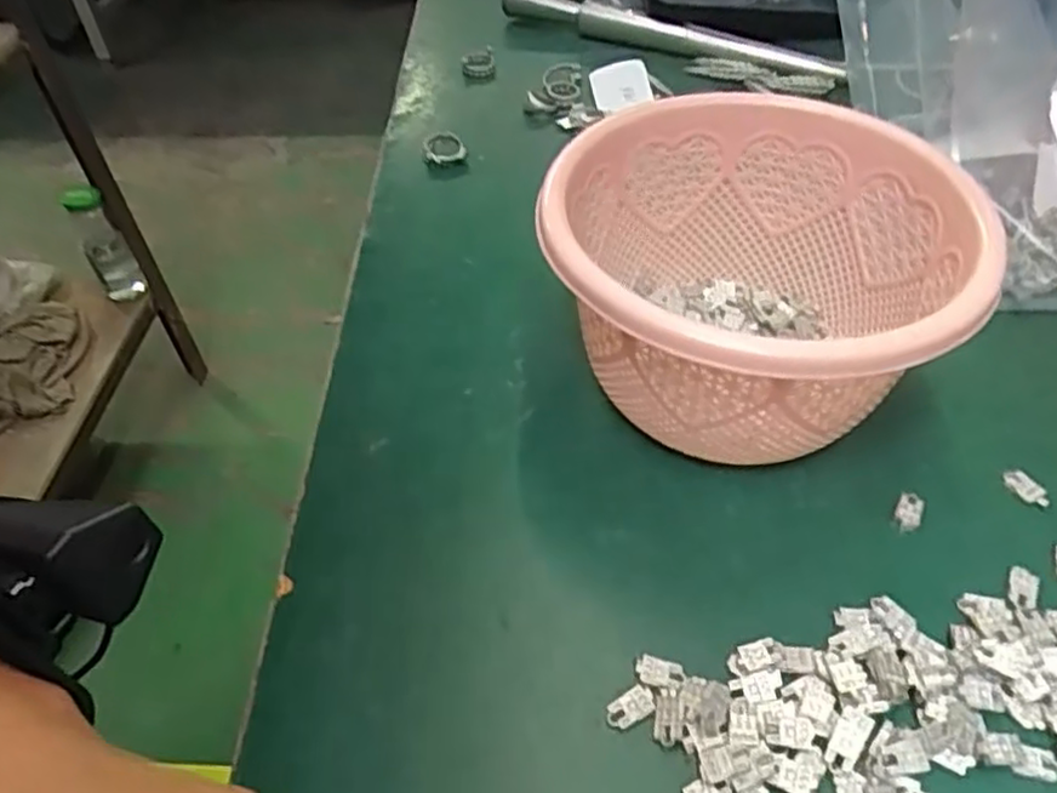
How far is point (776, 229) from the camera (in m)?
0.254
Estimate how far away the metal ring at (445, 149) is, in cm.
44.0
